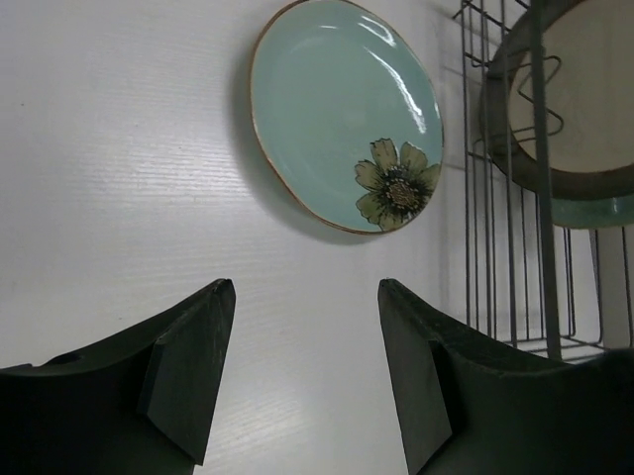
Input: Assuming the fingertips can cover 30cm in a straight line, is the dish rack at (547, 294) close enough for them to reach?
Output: Yep
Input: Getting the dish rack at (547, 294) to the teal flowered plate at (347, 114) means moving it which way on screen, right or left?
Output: Left
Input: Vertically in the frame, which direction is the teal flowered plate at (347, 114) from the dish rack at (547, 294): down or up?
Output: Up
